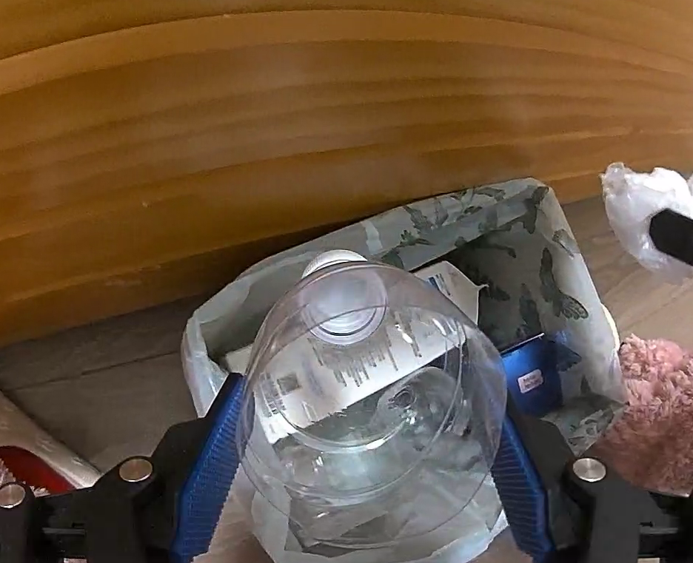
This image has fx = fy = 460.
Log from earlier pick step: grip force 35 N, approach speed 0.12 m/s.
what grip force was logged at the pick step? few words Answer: 35 N
I'd like to know the distance between the surface at column 601, row 498 and the wood panel seen at column 218, row 66. (in centimeters) Reply in plain English. Answer: The distance of the surface at column 601, row 498 from the wood panel seen at column 218, row 66 is about 12.9cm.
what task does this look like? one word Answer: Disposal
how far away is the wood panel seen at column 218, row 66 from the camera in this shot
(in centimeters) Reply in plain English. Answer: The camera depth at the wood panel seen at column 218, row 66 is 10.7cm.
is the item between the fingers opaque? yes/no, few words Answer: No, it's see-through
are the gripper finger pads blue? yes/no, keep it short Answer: Yes, both blue
